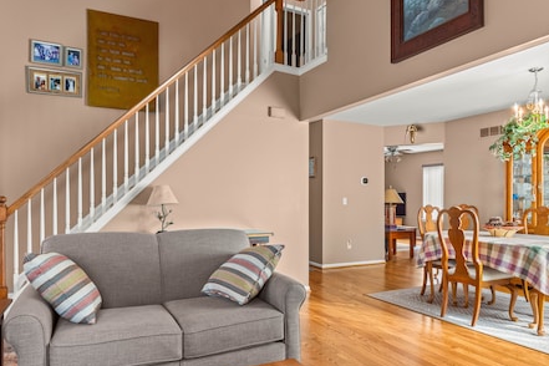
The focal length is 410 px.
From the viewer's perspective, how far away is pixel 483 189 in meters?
6.01

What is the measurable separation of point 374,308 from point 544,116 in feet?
8.12

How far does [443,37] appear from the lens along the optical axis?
338 cm

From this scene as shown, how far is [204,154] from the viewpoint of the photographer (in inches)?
183

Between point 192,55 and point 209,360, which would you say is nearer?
point 209,360

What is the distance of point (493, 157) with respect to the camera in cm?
580

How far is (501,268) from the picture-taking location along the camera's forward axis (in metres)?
3.44

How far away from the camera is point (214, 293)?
251 centimetres

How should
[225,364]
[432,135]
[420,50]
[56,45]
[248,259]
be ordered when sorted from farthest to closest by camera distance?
1. [432,135]
2. [56,45]
3. [420,50]
4. [248,259]
5. [225,364]

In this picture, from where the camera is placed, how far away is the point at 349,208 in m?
6.75

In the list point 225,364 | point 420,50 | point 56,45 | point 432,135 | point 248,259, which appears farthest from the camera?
point 432,135

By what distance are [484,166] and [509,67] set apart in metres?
2.79

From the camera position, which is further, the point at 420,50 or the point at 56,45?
the point at 56,45

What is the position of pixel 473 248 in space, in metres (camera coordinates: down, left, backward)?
(0.57, -1.74, -3.51)

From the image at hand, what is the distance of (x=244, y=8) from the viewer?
5957 mm

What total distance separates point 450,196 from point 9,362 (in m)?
6.10

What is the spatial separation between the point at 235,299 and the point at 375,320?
1.88m

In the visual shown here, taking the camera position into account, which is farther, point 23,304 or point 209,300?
point 209,300

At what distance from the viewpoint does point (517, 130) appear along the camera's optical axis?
3.91m

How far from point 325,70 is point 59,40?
317cm

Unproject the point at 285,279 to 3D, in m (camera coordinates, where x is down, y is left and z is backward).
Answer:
(0.59, -0.07, -2.47)

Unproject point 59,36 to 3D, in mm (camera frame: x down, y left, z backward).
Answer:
(-1716, 2536, -4901)

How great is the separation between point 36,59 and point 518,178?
612cm
